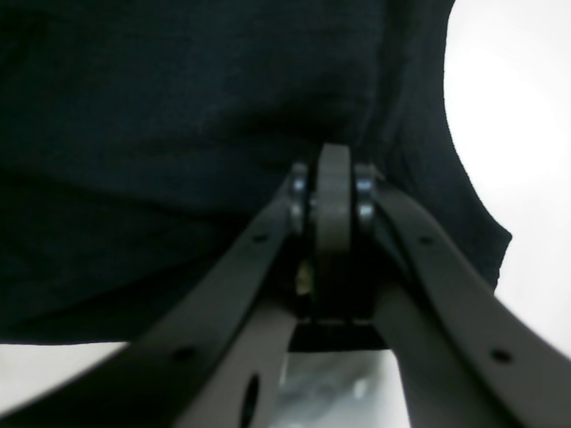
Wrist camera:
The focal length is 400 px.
Give the depth of the cloth at [164, 93] relative to the camera. Answer: 17.0 centimetres.
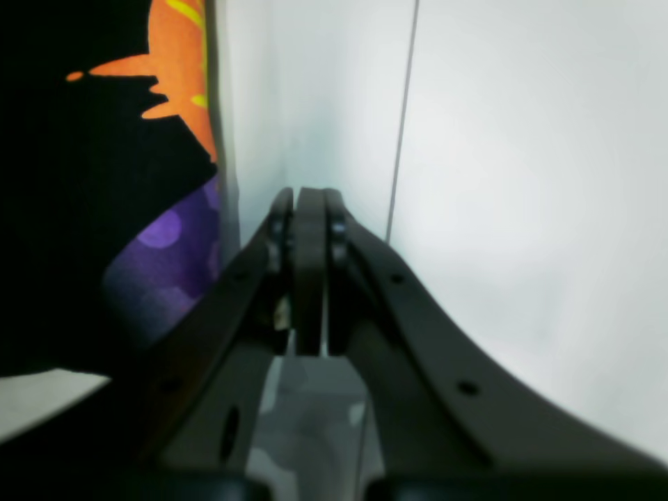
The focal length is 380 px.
Give the depth of point [96, 218] relative to the camera. Answer: 17.3 centimetres.
